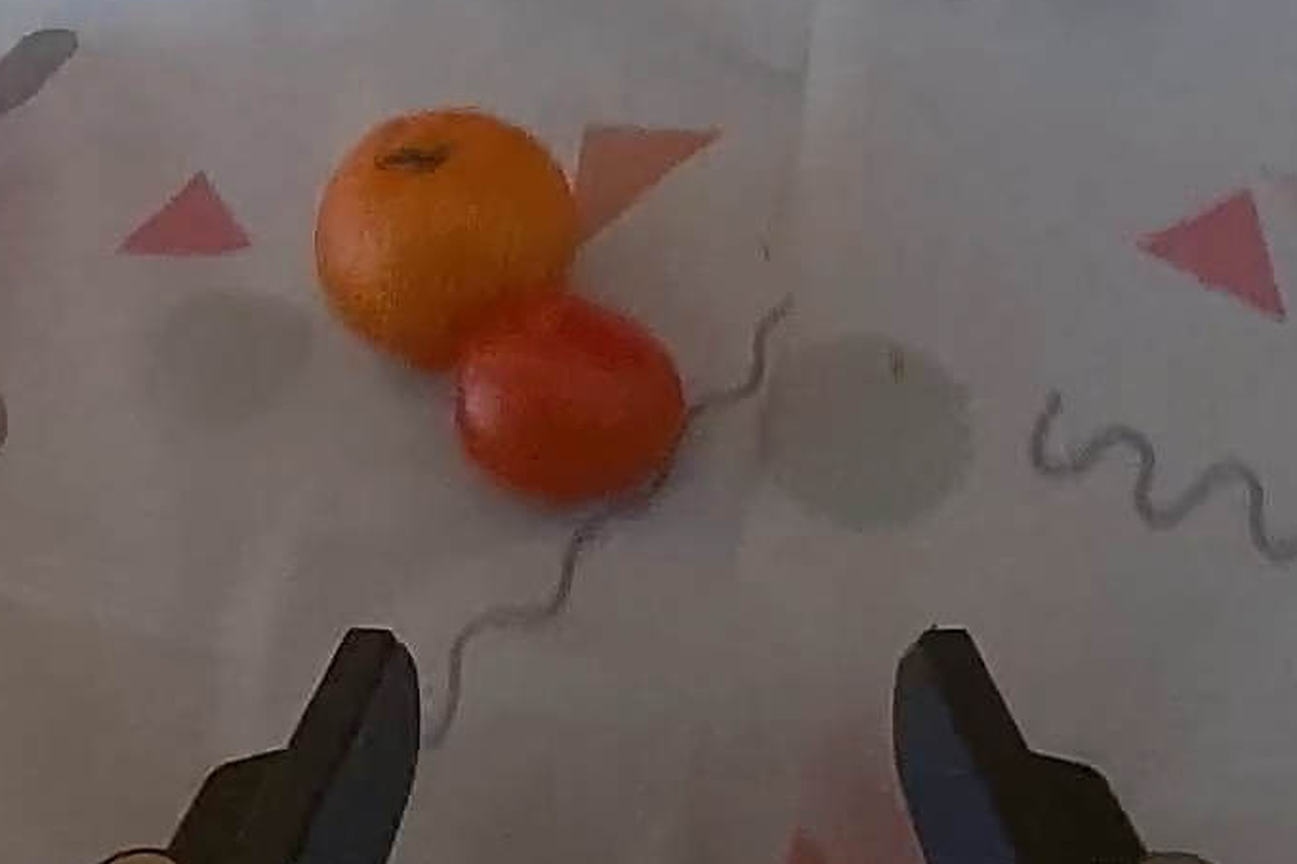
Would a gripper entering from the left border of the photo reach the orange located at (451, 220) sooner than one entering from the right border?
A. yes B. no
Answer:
A.
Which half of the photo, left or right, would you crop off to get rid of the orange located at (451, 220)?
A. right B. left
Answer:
B.
